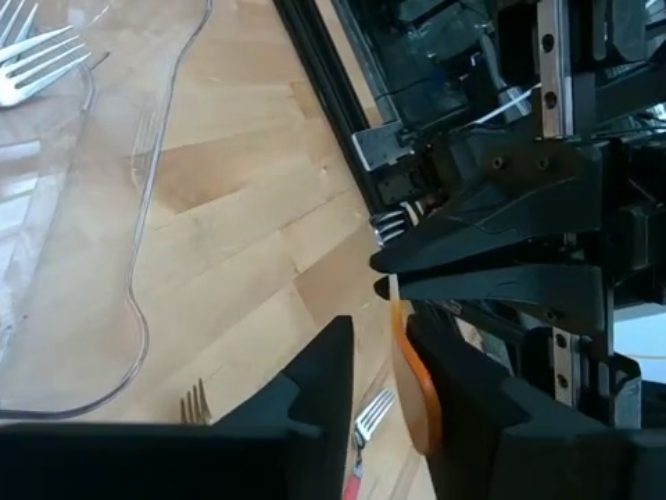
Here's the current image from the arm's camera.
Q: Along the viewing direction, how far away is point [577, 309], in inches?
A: I'd say 6.4 in.
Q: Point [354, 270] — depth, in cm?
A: It's 50.9 cm away.
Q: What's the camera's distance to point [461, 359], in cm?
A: The depth is 8.0 cm.
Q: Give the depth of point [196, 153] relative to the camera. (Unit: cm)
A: It's about 36.4 cm away.
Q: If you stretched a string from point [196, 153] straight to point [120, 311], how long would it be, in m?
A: 0.149 m
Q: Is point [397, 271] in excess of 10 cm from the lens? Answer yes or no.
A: Yes.
